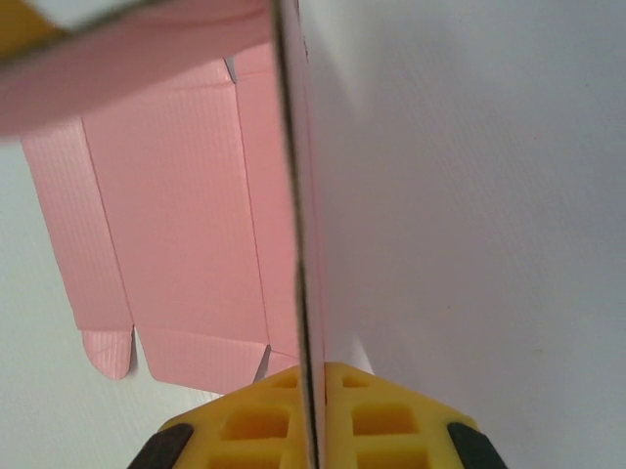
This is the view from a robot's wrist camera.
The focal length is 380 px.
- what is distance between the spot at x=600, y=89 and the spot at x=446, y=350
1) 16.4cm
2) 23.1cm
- 1
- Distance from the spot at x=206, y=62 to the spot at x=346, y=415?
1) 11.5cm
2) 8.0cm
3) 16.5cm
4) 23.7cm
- 3
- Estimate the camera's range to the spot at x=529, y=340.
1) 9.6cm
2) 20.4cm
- 2
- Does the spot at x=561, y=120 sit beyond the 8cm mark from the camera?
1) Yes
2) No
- 1
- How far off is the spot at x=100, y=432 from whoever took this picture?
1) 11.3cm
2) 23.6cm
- 2
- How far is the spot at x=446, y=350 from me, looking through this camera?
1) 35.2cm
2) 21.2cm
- 2
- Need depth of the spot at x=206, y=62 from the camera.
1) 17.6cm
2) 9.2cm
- 1
